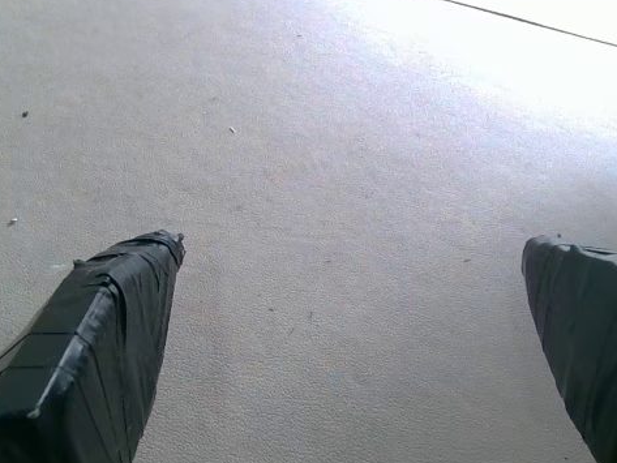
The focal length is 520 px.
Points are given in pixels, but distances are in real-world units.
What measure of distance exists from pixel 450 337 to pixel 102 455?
9.8cm

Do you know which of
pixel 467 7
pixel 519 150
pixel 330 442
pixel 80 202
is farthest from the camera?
pixel 467 7

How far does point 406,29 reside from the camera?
225 mm

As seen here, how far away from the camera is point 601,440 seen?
0.247ft

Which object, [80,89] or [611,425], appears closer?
[611,425]

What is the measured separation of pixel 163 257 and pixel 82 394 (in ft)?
0.112

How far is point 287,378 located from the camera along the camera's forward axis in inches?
4.88

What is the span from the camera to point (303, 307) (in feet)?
0.449

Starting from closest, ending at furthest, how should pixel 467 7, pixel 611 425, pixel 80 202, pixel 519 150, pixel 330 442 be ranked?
1. pixel 611 425
2. pixel 330 442
3. pixel 80 202
4. pixel 519 150
5. pixel 467 7

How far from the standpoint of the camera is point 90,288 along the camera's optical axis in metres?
0.069

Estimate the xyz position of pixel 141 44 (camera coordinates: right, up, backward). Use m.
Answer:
(-0.062, 0.070, -0.187)

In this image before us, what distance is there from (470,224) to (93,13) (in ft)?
0.526

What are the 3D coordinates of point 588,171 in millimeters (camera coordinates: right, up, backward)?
(108, 23, -198)

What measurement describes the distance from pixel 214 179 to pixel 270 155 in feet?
0.070

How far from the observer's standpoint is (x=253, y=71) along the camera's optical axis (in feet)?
0.625

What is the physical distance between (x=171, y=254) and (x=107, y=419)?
35 millimetres

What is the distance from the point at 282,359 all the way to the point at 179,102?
0.318 ft

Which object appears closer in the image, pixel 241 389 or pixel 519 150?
pixel 241 389

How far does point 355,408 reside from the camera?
12.3 centimetres

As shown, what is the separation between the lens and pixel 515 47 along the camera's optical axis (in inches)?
9.26

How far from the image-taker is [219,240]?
145mm

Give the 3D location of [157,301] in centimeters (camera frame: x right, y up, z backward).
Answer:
(-2.6, -1.2, -8.7)

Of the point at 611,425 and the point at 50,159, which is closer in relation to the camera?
the point at 611,425
